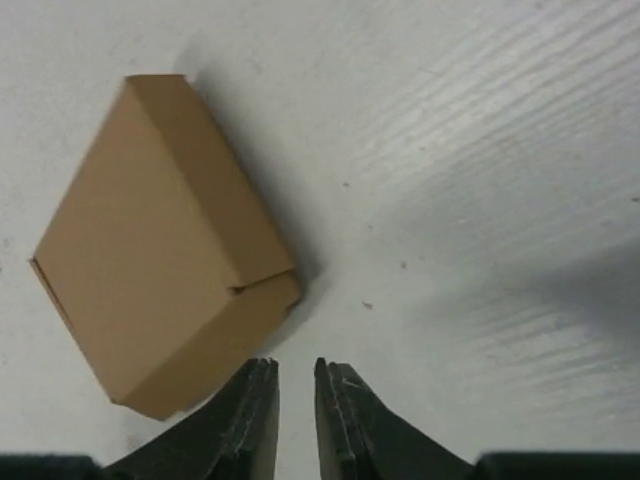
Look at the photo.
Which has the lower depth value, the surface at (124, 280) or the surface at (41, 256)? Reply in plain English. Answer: Checking the surface at (124, 280) against the surface at (41, 256), the one with less depth is the surface at (124, 280).
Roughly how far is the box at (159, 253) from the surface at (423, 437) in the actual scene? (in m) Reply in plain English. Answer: Measured in 3D, the distance from the box at (159, 253) to the surface at (423, 437) is 0.145 meters.
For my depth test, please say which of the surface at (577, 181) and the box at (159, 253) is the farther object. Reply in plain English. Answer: Checking the surface at (577, 181) against the box at (159, 253), the farther from the camera turns out to be the box at (159, 253).
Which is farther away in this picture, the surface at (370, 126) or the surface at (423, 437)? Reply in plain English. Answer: Of the surface at (370, 126) and the surface at (423, 437), the one farther from the camera is the surface at (370, 126).
